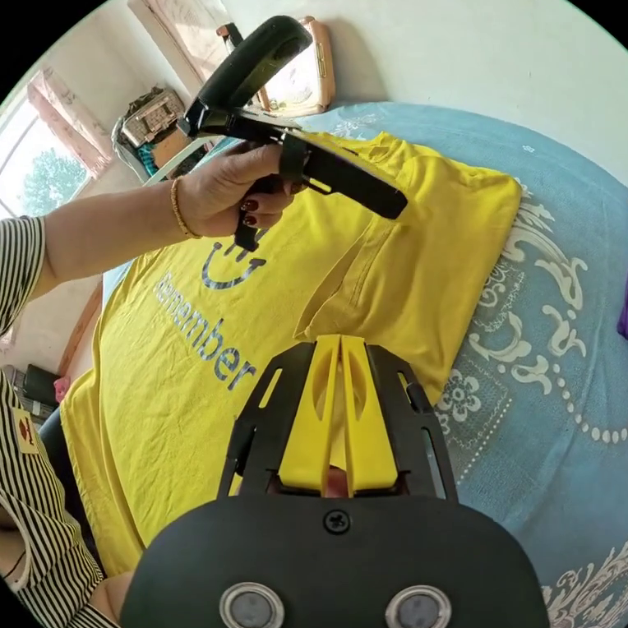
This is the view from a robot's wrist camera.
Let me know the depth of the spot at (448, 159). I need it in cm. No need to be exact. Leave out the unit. 28
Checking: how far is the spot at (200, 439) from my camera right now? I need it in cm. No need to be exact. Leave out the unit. 21
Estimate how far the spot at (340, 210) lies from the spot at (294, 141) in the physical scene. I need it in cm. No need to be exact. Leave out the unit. 16
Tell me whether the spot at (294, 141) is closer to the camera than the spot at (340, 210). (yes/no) yes
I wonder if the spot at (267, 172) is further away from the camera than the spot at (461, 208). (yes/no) no
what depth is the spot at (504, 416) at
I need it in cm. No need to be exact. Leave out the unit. 12
